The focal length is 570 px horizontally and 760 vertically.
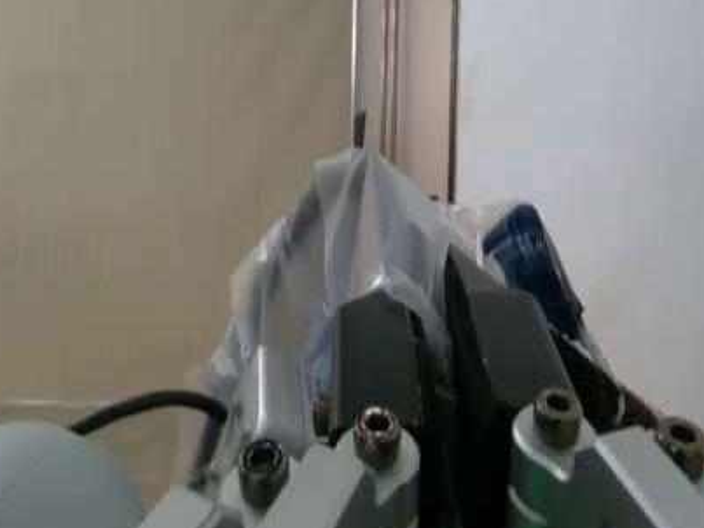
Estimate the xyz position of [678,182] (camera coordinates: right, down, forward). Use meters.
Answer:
(0.325, -0.061, 0.560)

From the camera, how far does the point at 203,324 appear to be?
207.9 cm

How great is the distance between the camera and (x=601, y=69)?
652 millimetres

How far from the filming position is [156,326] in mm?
2049

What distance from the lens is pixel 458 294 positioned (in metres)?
0.122

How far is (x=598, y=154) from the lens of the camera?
65.3 centimetres

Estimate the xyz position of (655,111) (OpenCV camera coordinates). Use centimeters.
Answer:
(31.6, -11.9, 58.5)

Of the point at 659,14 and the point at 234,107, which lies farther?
the point at 234,107

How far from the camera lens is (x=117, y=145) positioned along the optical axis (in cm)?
198.9

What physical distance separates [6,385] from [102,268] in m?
0.408

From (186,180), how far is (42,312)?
0.577 m

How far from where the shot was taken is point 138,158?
200.8 centimetres

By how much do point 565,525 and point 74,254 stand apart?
2.135 m

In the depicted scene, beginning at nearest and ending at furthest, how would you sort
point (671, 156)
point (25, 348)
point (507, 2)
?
point (671, 156)
point (507, 2)
point (25, 348)

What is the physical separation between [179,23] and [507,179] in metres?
1.571

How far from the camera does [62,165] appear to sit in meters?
1.949

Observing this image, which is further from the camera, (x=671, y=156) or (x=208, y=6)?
(x=208, y=6)

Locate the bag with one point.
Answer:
(348, 250)
